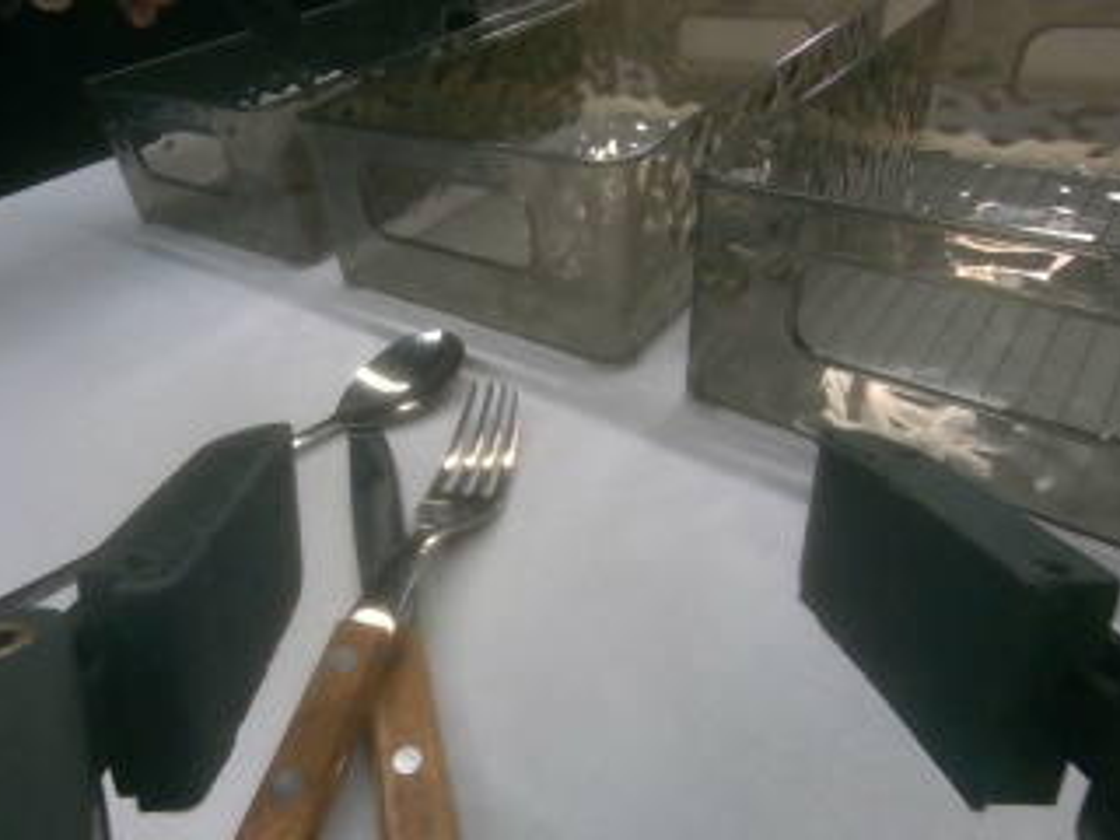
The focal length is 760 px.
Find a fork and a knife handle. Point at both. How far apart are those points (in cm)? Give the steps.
Fork: at (460, 505), depth ≈ 22.4 cm
Knife handle: at (407, 764), depth ≈ 15.2 cm
Offset in the image plane ≈ 4.5 cm
Depth offset = 22.4 − 15.2 = 7.2 cm
Straight-line distance = √(offset in the image plane² + depth offset²) = √(4.5² + 7.2²) = 8.5 cm
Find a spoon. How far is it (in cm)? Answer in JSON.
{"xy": [404, 379], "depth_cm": 27.2}
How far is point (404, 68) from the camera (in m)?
0.349
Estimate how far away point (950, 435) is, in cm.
20.1
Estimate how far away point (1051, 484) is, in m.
0.190
